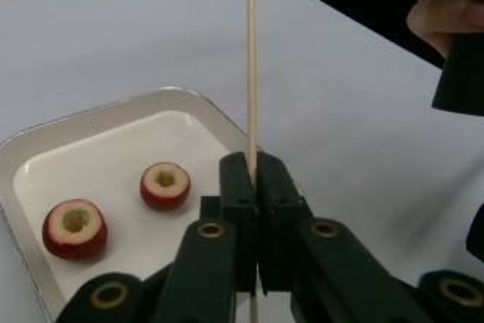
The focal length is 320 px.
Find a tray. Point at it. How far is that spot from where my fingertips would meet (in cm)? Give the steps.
Where the fingertips would meet: at (243, 182), depth ≈ 11.4 cm
Tray: at (81, 157), depth ≈ 21.1 cm
Ahead = object depth - fingertip depth = 21.1 - 11.4 = 9.7 cm
Right of the fingertips ≈ -9.8 cm
Down from the fingertips ≈ -1.0 cm
Total distance = √(ahead² + right² + down²) = √(9.7² + (-9.8)² + (-1.0)²) = 13.8 cm
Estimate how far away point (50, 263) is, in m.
0.163
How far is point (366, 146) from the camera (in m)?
0.271
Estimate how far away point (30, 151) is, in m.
0.200
